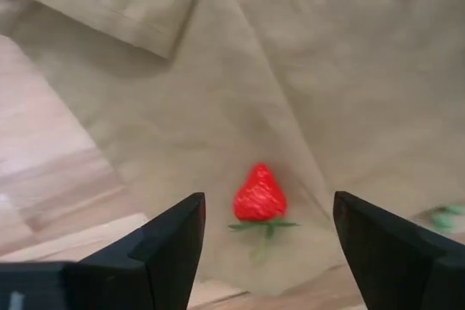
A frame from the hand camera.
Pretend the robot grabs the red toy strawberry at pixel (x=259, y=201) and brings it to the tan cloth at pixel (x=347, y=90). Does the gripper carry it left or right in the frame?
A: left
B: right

B

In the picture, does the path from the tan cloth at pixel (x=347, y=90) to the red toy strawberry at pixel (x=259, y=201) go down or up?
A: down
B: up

A

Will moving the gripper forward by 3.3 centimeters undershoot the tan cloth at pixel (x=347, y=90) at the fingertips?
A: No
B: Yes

B

